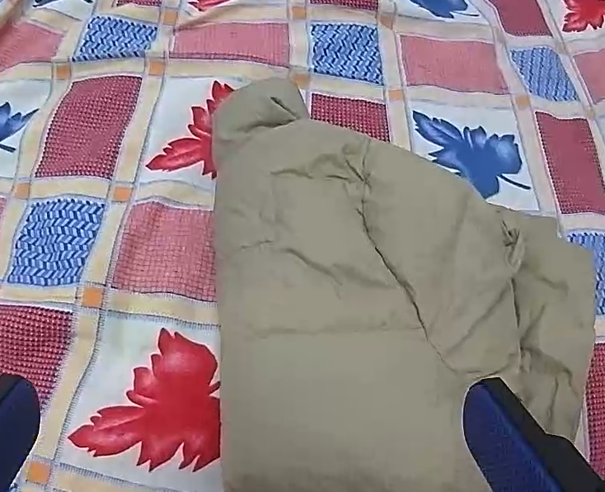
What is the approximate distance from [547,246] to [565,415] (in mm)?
149

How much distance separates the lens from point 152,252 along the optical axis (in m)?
0.477

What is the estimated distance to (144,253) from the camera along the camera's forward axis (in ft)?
1.559

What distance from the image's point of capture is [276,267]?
1.221ft

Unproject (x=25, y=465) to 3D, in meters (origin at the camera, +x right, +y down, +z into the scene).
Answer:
(-0.232, 0.192, 0.361)

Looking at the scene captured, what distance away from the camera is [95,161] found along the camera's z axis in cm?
51.4

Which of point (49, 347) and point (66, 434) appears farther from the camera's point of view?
point (49, 347)

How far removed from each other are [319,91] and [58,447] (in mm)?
490

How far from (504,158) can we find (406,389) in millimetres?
365

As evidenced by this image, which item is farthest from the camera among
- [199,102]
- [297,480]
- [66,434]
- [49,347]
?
[199,102]

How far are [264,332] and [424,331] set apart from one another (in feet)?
0.376

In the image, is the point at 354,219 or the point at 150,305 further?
the point at 150,305

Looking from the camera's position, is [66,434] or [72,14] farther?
[72,14]

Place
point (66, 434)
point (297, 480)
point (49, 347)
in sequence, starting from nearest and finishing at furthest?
point (297, 480)
point (66, 434)
point (49, 347)

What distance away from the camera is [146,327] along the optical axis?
1.458 feet

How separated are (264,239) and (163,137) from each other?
23.5cm

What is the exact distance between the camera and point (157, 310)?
45.0cm

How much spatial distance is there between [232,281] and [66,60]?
0.401 m

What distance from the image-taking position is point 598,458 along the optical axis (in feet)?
1.346

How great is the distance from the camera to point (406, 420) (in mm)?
322

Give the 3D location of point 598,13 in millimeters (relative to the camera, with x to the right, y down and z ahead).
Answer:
(521, -388, 705)

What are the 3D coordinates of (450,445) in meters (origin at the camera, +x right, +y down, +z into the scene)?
(0.101, 0.133, 0.315)

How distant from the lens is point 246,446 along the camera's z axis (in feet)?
1.092
